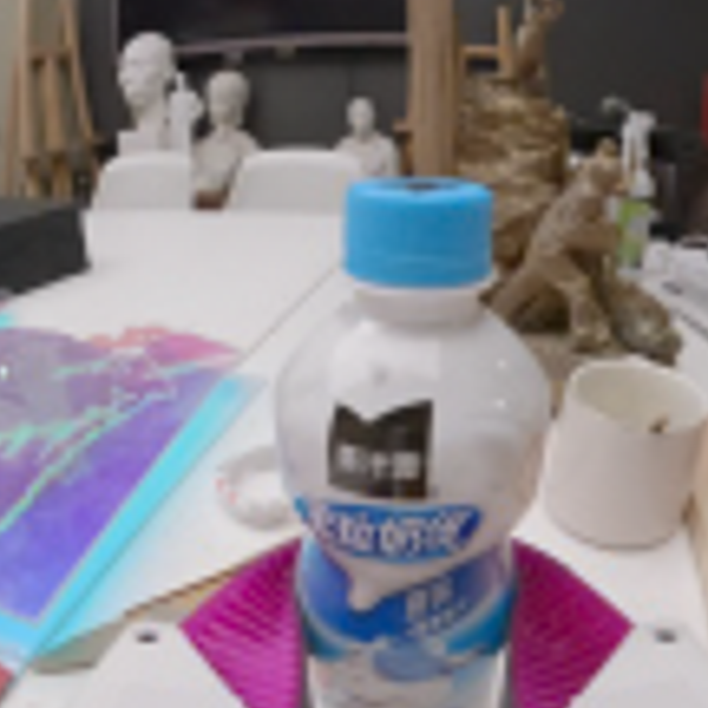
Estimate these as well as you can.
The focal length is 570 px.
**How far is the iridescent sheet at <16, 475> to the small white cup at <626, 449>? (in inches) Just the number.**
13.0

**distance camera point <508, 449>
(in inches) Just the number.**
3.6

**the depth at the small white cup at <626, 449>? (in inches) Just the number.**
10.0

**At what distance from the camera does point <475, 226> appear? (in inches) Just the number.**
3.5

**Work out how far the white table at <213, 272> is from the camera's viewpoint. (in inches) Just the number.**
29.7

